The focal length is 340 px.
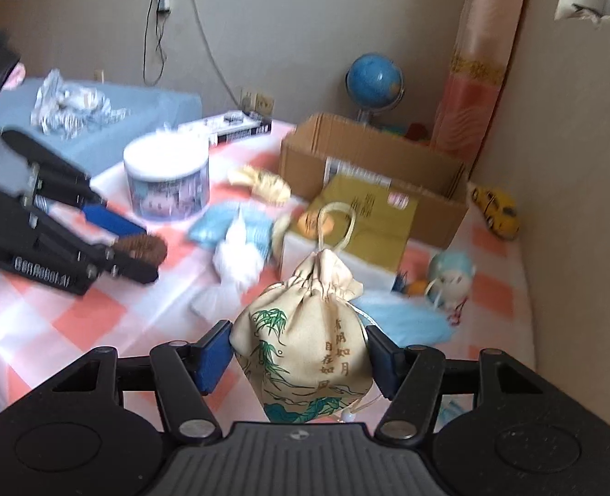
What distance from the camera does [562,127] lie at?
0.363 m

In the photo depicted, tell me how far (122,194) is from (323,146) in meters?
0.299

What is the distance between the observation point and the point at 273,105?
1.444 metres

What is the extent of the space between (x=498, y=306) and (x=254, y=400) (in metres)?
0.270

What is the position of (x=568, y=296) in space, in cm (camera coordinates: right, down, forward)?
(26.3, 4.8, 26.5)

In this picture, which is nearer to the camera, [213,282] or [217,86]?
[213,282]

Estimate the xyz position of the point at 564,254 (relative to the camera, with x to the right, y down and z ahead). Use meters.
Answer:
(0.285, 0.007, 0.296)

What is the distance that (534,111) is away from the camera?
493 millimetres

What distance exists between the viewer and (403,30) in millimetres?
1068

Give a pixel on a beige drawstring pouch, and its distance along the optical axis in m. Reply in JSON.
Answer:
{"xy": [305, 344], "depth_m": 0.116}

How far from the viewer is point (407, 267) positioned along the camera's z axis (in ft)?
1.160

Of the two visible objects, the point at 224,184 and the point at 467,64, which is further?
the point at 467,64

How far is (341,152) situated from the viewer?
499 millimetres

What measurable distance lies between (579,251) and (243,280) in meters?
0.334

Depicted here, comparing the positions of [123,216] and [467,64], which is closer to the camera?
[123,216]

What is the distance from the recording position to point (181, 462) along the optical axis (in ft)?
0.149

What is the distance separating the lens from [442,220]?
36.3 cm

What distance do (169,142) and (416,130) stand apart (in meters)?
1.097
